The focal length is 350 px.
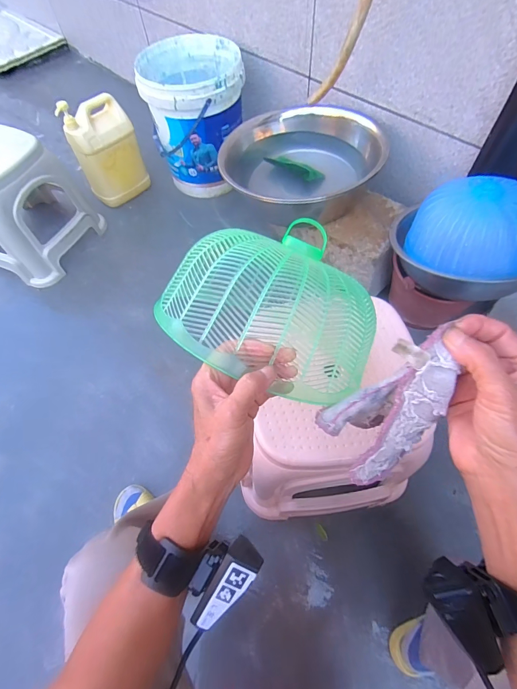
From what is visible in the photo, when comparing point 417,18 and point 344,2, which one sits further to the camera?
point 344,2

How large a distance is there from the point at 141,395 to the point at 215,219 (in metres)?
0.644

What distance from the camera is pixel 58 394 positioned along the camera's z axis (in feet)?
2.777

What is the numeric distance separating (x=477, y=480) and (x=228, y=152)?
87.9 cm

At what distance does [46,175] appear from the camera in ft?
3.019

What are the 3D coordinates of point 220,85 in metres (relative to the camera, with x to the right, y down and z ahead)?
(-0.101, -0.685, 0.913)

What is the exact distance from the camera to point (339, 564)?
674 mm

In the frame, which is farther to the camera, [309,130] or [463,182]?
[309,130]

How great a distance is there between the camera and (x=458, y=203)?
2.056ft

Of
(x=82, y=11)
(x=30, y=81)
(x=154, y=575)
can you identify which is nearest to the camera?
(x=154, y=575)

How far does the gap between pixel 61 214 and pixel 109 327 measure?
590 millimetres

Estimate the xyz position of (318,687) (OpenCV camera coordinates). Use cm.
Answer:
(10.5, 59.7, 60.2)

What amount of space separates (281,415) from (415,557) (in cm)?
45.5

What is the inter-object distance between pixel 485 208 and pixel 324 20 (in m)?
0.607

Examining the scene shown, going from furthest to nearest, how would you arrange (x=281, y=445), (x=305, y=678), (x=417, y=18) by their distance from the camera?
(x=417, y=18) → (x=305, y=678) → (x=281, y=445)

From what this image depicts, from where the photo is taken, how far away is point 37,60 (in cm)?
164.6

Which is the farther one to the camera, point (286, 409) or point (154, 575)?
point (286, 409)

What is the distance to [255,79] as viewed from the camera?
3.425ft

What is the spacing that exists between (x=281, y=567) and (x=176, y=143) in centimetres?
113.0

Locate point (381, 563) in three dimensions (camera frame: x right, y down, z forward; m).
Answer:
(0.239, 0.424, 0.670)

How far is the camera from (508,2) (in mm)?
590

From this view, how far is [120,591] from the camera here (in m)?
0.269

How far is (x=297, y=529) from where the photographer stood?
2.282 feet
